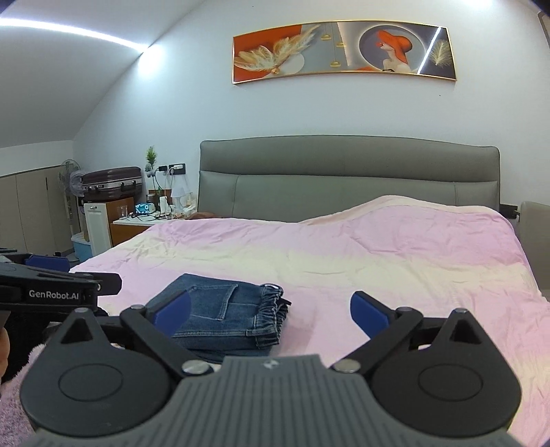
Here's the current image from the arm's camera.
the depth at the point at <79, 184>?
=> 1.91 m.
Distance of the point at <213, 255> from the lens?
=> 0.91 m.
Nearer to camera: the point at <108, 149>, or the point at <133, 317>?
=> The point at <133, 317>.
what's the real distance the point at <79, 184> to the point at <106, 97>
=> 0.95 m.
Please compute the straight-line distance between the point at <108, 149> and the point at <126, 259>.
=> 1.88 m.
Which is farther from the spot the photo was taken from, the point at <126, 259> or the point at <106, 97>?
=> The point at <106, 97>.
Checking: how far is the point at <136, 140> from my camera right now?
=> 1.95 m.
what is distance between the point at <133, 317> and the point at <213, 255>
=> 0.84 m.
